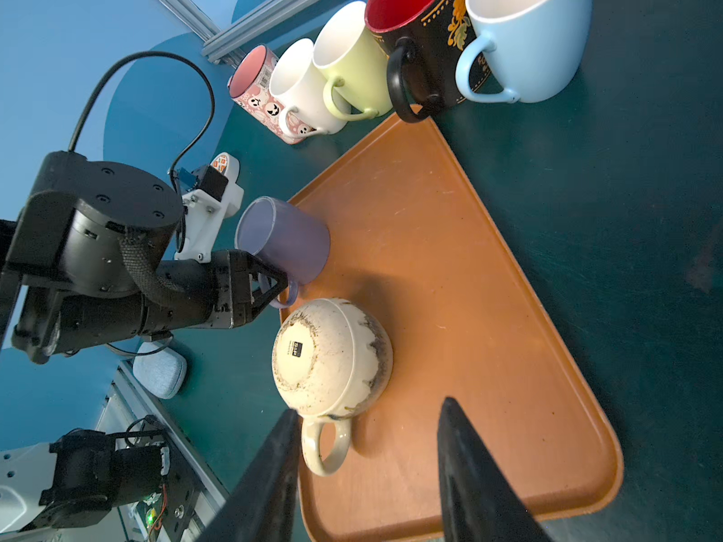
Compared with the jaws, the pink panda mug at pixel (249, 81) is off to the left.
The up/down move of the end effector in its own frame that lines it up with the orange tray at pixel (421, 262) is 6.4 cm down.
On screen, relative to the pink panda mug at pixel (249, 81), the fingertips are lower.
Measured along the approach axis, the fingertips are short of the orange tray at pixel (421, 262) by 20.6 cm.
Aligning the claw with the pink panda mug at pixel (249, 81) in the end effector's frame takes 13.9 cm to the left and 8.8 cm up.
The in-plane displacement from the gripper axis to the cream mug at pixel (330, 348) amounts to 1.5 cm to the left and 8.6 cm down.
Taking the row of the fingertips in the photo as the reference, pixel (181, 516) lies below it.
